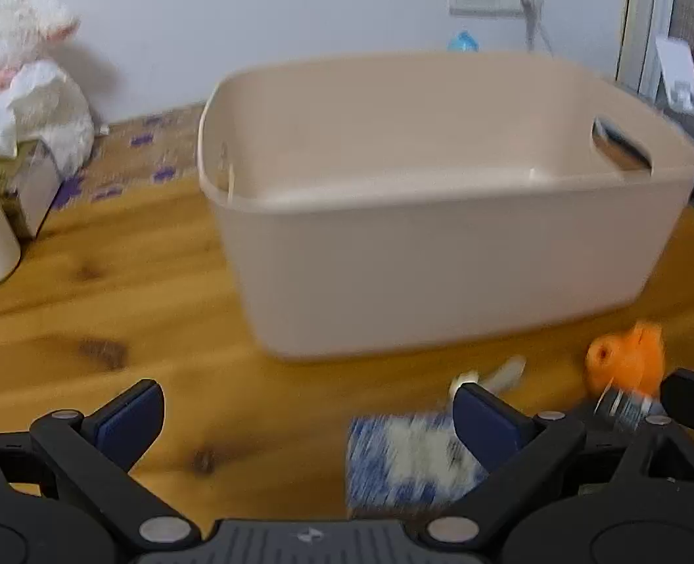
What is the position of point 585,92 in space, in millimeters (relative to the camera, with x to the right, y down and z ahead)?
(202, -156, 354)

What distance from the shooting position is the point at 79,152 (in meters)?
0.47

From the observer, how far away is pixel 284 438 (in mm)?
253

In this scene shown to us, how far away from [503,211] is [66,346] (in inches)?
11.29

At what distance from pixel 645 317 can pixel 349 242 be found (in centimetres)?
23.9

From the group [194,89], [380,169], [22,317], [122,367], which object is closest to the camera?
[122,367]

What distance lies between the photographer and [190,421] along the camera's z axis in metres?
0.26

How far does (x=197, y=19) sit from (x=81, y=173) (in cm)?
24.2

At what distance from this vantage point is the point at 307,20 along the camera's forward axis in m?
0.58

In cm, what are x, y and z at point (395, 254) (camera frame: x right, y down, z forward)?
(2.2, -1.3, 22.5)

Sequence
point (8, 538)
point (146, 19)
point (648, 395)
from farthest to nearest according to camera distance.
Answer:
1. point (146, 19)
2. point (648, 395)
3. point (8, 538)

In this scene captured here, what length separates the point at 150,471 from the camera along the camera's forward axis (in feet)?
0.77

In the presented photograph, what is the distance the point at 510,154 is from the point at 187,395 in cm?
34.0

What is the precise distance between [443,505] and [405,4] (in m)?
0.63

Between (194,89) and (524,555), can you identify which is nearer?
(524,555)

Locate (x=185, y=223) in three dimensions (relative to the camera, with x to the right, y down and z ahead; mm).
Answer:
(-136, -49, 397)

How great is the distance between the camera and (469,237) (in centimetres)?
22.3

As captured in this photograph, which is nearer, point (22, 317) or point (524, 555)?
point (524, 555)

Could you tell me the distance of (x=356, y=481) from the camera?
21.2 centimetres

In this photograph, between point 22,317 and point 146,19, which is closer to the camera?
point 22,317

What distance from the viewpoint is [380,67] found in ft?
1.18

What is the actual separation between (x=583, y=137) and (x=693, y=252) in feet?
0.48

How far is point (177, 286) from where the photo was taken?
340 millimetres
